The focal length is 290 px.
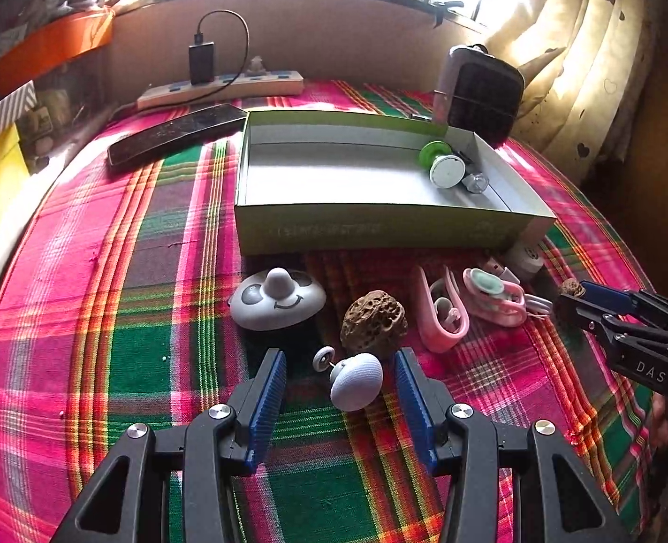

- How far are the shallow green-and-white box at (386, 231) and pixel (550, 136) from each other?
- About 80.4 cm.
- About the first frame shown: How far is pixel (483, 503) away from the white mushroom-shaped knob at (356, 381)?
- Roughly 6.8 cm in a straight line.
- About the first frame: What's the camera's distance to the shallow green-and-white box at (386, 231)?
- About 16.5 cm.
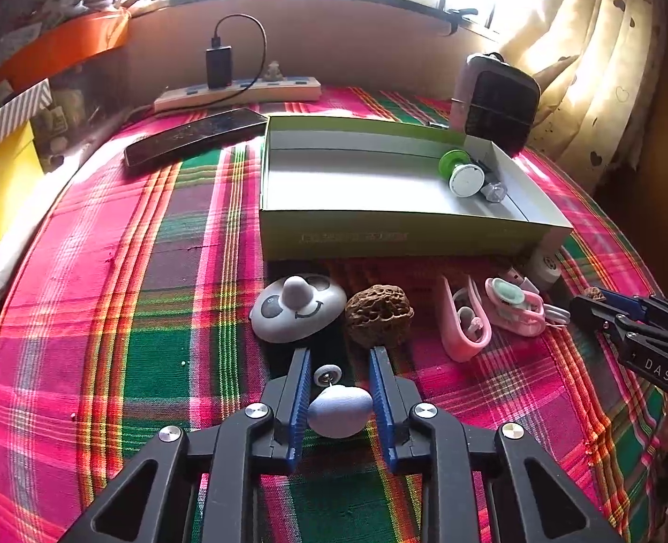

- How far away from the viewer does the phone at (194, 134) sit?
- It's about 25.2 cm away.
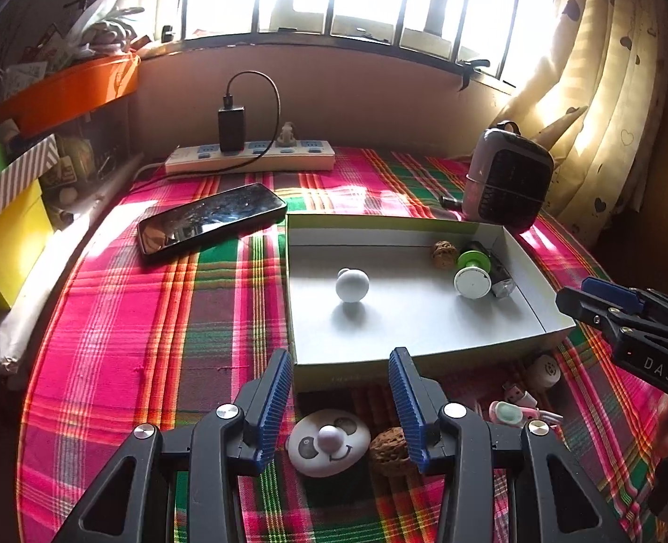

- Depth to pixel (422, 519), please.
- I'd say 11.1 cm.
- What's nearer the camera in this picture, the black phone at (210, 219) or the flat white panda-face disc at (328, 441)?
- The flat white panda-face disc, it seems.
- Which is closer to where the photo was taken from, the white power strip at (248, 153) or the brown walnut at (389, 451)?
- The brown walnut is nearer the lens.
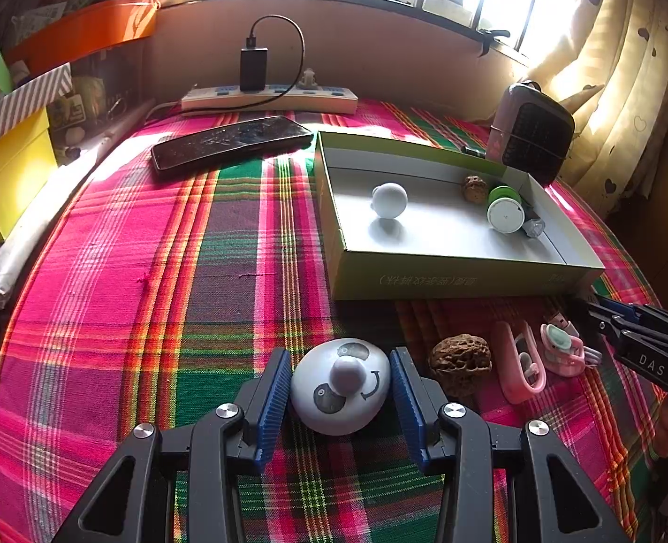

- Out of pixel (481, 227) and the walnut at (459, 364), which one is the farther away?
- Pixel (481, 227) is further away.
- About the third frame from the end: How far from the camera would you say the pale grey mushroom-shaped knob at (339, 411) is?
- 9.4 cm or so.
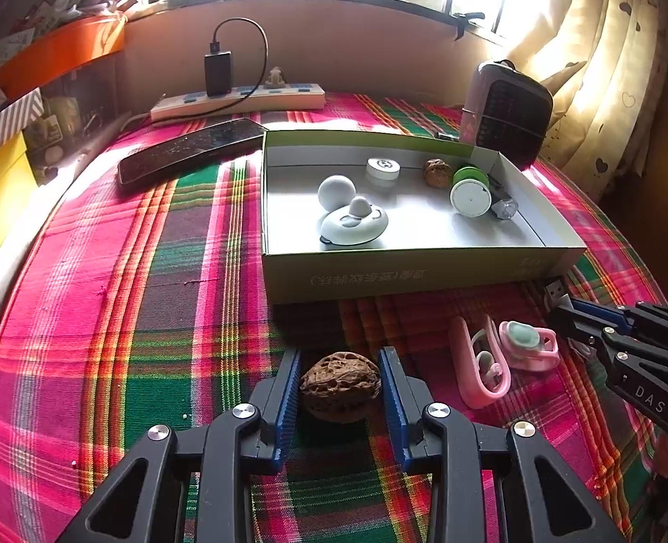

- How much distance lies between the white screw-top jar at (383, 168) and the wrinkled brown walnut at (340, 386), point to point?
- Straight line: 17.4 cm.
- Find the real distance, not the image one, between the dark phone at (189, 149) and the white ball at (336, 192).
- About 16.6 cm, straight-line.
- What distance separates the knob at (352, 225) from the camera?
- Roughly 16.0 cm.
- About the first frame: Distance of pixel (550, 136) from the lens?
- It's 58.3 cm away.
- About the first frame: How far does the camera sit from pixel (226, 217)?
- Depth: 18.0 cm.
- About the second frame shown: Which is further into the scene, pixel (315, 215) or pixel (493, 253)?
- Pixel (493, 253) sits farther back.
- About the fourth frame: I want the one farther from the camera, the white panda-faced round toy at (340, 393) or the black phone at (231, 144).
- The black phone is farther.
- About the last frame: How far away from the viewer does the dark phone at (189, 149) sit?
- Maybe 23.8 cm.
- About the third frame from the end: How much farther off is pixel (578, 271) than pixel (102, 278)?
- Depth difference is 10.8 cm.
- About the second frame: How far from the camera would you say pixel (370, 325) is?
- About 12.0 cm.
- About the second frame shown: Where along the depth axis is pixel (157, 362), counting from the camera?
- It's about 11.6 cm away.
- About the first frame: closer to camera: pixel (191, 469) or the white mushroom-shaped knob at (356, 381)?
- Pixel (191, 469) is closer.
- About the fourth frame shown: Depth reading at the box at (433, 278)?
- It's about 14.5 cm away.
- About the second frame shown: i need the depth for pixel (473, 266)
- Pixel (473, 266) sits about 18.0 cm away.
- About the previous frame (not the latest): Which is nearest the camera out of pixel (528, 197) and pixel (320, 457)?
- Pixel (320, 457), I think.
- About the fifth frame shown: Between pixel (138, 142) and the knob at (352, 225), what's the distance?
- It comes to 32.1 cm.
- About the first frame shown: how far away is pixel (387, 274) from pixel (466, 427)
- About 10.9 cm apart.
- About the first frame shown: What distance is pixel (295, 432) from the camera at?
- Pixel (295, 432) sits about 10.6 cm away.
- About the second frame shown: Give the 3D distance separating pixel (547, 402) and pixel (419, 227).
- roughly 12.8 cm
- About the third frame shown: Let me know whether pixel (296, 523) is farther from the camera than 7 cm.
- Yes.
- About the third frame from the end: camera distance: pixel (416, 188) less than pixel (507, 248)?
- No.
